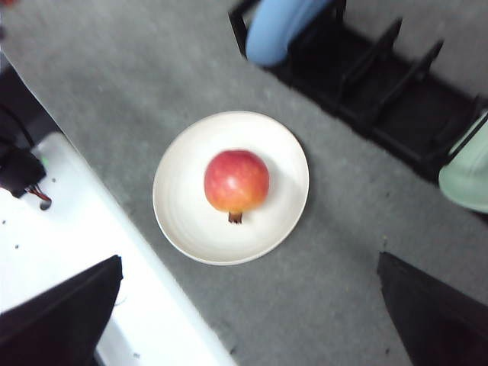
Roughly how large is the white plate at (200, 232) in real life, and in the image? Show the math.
Physical size: about 19.9 cm
Edge pixels: (153, 188), (308, 188)
Apparent size = 308 - 153 = 155 px
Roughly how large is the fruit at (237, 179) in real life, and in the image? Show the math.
Physical size: about 7.7 cm
Edge pixels: (212, 205), (259, 158)
Apparent size = sqrt((259 - 212)^2 + (205 - 158)^2) = 66 px
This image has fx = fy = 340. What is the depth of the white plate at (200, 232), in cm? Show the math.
Depth = focal length * physical size / apparent size = 340 * 19.9 / 155 = 43.7 cm
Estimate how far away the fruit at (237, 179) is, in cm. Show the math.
Depth = focal length * physical size / apparent size = 340 * 7.7 / 66 = 39.7 cm
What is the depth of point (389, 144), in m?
0.420
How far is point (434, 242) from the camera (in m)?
0.384
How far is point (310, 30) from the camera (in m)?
0.447
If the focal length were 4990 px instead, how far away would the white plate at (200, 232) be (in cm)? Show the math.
Depth = focal length * physical size / apparent size = 4990 * 19.9 / 155 = 640.7 cm
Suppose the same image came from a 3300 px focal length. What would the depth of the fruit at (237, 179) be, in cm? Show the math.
Depth = focal length * physical size / apparent size = 3300 * 7.7 / 66 = 385.0 cm
